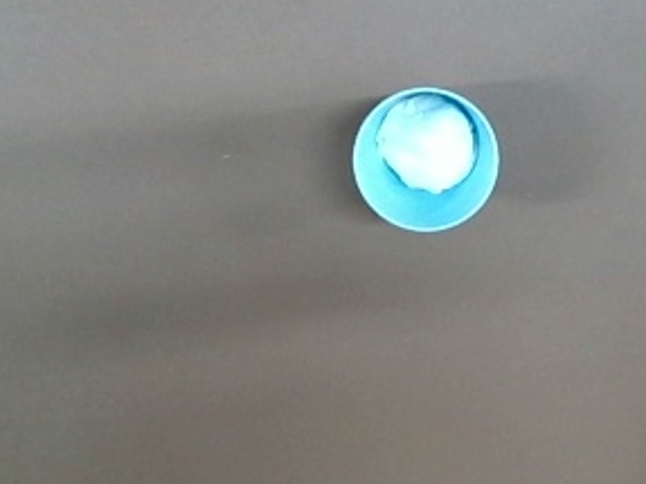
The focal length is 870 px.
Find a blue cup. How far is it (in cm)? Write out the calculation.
Location: (417, 210)
Edge pixels: (354, 159), (498, 159)
Size in pixels = 498 − 354 = 144 px
Physical size ≈ 8.5 cm
Depth = focal length × physical size / size in pixels = 870 × 8.5 / 144 = 51.4 cm
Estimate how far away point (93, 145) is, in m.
0.544
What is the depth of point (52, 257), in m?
0.565
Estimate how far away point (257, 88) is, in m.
0.531
